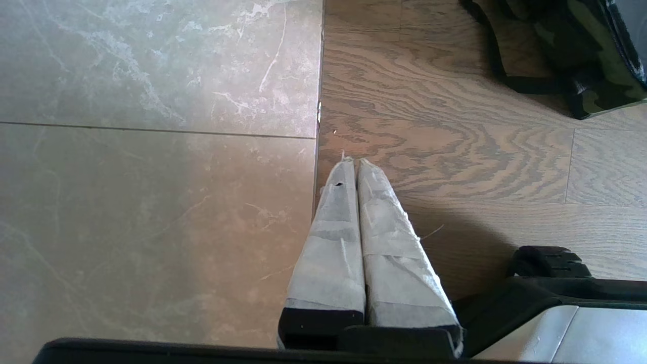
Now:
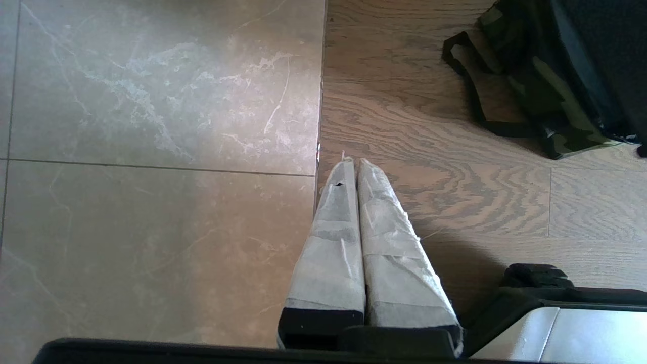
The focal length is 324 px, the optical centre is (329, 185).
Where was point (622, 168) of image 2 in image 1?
out of view
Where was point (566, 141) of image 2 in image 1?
[597, 98]
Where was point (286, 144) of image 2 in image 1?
[284, 104]
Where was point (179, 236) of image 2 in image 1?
[173, 203]
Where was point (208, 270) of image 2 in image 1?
[204, 238]
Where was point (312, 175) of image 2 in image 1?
[312, 137]
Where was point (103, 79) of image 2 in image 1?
[79, 30]
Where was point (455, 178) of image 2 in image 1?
[467, 140]
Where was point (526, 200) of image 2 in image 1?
[543, 165]
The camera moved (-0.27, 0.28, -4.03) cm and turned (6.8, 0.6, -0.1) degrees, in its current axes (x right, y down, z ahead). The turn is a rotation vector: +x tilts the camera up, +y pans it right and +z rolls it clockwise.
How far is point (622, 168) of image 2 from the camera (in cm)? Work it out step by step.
Same point in image 1: out of view, so can't triangulate
Estimated depth ≈ 59.4 cm
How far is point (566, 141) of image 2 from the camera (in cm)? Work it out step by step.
Same point in image 1: (597, 98)
Lens distortion: small
Corrected for the turn = (597, 98) rotated by (-6.8, -0.6, 0.1) degrees = (585, 139)
Shift in x = 585 − 566 = 19 px
Pixels from centre = 585 − 329 = 256 px
Depth = (focal length × move right − pixels from centre × move ahead) ÷ shift = (324 × (-0.27) − 256 × (-4.03)) ÷ 19 = (-87.48 − (-1031.68)) ÷ 19 = 944.2 ÷ 19 = 49.7 cm
